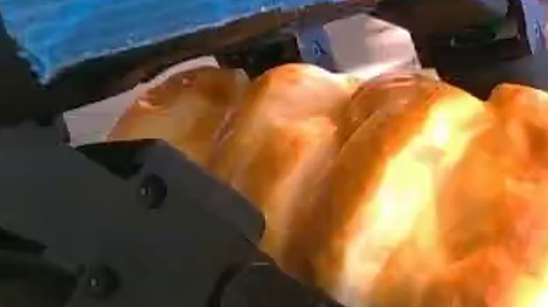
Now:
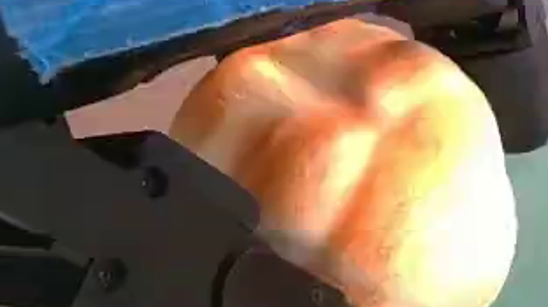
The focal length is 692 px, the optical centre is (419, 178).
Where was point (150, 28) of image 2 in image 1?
on the gripper
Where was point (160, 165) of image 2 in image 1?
on the gripper
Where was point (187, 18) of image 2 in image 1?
on the gripper
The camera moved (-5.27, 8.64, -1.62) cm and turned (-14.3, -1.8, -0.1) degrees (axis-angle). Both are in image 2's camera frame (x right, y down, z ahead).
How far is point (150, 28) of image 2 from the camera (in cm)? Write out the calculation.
Match in image 1: it moves with the camera, so can't triangulate
Depth: about 6.0 cm
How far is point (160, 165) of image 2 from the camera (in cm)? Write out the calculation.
Match in image 1: it moves with the camera, so can't triangulate
Depth: about 8.4 cm
